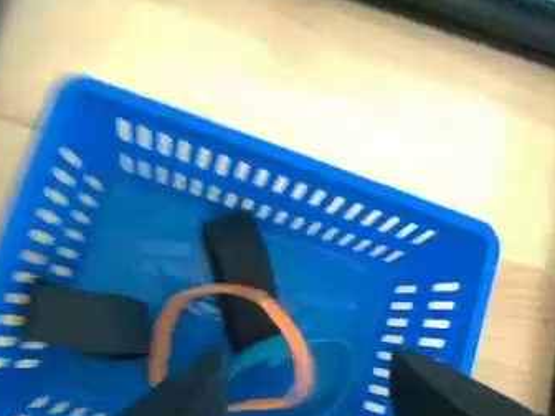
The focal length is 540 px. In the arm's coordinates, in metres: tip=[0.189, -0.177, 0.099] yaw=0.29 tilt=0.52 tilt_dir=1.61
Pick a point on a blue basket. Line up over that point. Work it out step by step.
Blue basket: pixel (113, 250)
Going straight down, the gripper lands at: (260, 364)
Error right in the image ≈ -0.056 m
Error up in the image ≈ 0.045 m
Image right, in the arm's axes = (cos(yaw), sin(yaw)) = (cos(0.29), sin(0.29)) = (0.958, 0.286)
Image up, in the arm's axes = (-sin(yaw), cos(yaw)) = (-0.286, 0.958)
Move = error right × image right + error up × image up = -0.056 × (0.958, 0.286) + 0.045 × (-0.286, 0.958) = (-0.067, 0.027) m
Target = tip + move = (0.189, -0.177) + (-0.067, 0.027) = (0.122, -0.150) m
Length of the move = √((-0.067)² + 0.027²) = 0.072 m
Lined up before moving (within 0.02 m)? 0.072 ≥ 0.02, so no
